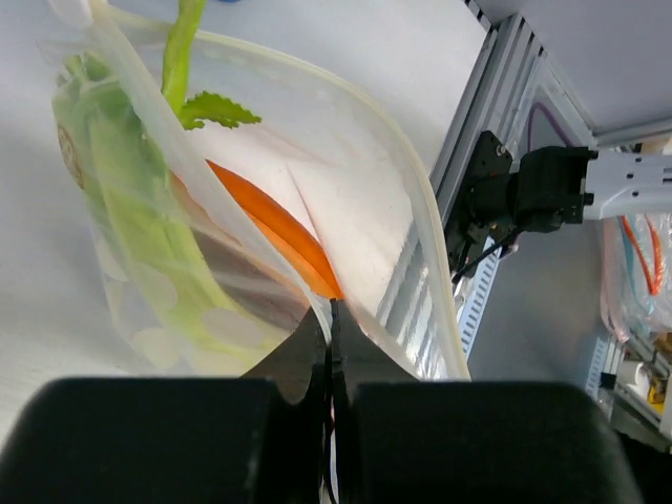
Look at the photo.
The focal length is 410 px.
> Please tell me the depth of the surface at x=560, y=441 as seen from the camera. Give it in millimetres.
30 millimetres or so.
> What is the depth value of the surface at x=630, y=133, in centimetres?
I'd say 70.6 centimetres.
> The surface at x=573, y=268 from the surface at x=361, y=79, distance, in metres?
About 0.503 metres.
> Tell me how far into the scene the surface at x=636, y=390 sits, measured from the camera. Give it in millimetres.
Estimated at 763 millimetres.
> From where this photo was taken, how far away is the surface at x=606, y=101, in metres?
0.687 metres, roughly.
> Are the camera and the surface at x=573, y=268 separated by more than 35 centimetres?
Yes
